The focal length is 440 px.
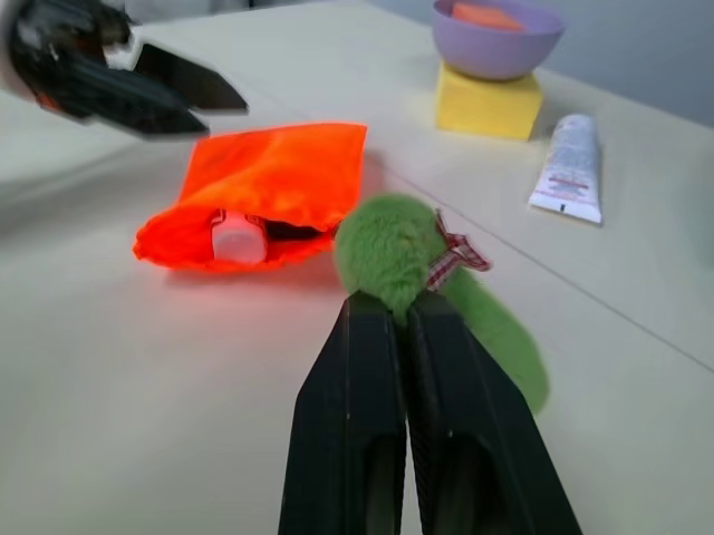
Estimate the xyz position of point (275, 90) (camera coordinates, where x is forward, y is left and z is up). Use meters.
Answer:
(0.501, 0.088, 0.202)

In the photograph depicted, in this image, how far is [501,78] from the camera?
42.8 cm

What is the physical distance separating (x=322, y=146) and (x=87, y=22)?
0.17 meters

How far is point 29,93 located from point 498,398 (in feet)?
0.95

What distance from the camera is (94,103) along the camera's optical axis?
237 millimetres

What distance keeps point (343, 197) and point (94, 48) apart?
16.7 centimetres

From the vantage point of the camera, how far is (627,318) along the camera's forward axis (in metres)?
0.29

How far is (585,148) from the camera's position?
0.41 meters

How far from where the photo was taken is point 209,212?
0.27 metres

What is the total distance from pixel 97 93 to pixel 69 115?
3.0cm

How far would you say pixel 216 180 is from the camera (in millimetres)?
311

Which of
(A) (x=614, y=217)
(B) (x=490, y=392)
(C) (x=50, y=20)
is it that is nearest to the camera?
(B) (x=490, y=392)

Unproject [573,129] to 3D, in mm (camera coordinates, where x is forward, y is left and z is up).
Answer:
(428, -217, 135)

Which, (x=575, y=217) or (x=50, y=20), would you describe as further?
(x=575, y=217)

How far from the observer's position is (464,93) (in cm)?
43.9

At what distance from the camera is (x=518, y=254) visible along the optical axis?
32.3 cm

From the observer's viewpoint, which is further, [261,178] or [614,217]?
[614,217]
